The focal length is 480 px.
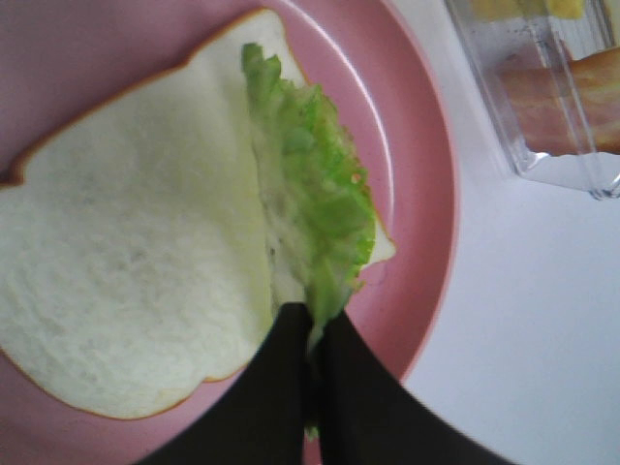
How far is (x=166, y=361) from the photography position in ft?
0.528

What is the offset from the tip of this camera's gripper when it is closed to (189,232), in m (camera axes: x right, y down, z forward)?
(-0.039, -0.025, 0.037)

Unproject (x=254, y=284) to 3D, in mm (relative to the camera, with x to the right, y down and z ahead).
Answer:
(-19, 26, 169)

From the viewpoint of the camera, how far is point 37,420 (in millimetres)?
159

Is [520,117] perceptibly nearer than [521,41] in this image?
No

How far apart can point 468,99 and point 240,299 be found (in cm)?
15.2

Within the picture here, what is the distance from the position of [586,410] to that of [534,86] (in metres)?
0.226

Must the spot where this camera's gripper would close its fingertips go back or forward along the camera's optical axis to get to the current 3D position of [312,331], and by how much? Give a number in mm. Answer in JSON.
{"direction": "back", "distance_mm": 18}

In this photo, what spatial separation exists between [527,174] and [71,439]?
0.236 m

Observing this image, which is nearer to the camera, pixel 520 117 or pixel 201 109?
pixel 201 109

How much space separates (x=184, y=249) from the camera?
158mm

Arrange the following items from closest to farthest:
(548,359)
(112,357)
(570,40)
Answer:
(112,357) < (570,40) < (548,359)

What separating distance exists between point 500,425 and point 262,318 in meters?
0.185

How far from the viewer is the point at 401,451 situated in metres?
0.061

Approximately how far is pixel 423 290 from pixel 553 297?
0.125 meters

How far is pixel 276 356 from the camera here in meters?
0.090

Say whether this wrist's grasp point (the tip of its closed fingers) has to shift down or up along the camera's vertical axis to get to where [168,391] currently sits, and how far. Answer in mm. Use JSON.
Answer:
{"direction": "down", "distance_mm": 29}

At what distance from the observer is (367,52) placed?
0.619 ft

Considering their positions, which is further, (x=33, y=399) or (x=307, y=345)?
(x=33, y=399)

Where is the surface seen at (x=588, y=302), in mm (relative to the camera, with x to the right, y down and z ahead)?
(175, 57, 301)

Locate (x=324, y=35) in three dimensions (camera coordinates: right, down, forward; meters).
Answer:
(0.006, -0.068, 0.185)

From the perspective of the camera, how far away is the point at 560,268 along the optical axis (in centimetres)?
28.5

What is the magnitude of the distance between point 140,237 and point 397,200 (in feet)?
0.362

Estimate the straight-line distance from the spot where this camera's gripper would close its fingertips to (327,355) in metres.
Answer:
0.030

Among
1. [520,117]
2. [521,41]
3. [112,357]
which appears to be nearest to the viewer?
[112,357]

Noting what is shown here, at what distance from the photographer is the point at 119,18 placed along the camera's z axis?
159mm

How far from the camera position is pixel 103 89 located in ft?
0.525
